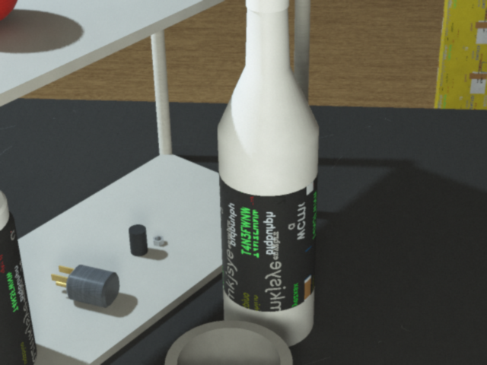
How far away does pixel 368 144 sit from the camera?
107.5 cm

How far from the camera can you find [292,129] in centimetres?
69.5

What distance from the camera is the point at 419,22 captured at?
3382 mm

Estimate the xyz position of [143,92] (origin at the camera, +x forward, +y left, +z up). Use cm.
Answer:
(295.8, 30.6, 27.6)

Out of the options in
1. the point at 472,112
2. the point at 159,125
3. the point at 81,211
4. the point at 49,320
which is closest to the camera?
the point at 49,320

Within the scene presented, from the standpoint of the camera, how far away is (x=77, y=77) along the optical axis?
10.029 feet

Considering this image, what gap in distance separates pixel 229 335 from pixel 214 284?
0.124m

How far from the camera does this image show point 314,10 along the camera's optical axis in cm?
349.3

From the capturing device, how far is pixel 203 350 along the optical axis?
2.454 ft

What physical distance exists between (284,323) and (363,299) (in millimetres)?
97

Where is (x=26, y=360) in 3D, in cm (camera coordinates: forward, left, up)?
(74.9, 16.8, -13.8)

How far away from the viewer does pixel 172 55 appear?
318.6 cm

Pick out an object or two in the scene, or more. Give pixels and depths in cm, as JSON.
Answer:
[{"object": "charger", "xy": [89, 284], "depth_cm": 81.6}, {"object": "cap", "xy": [138, 240], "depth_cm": 88.1}]

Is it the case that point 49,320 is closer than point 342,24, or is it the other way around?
point 49,320

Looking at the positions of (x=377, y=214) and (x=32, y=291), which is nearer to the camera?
(x=32, y=291)

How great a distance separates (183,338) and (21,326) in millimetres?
123

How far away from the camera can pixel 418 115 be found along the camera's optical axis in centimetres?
112.9

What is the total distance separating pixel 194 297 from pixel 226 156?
185 mm
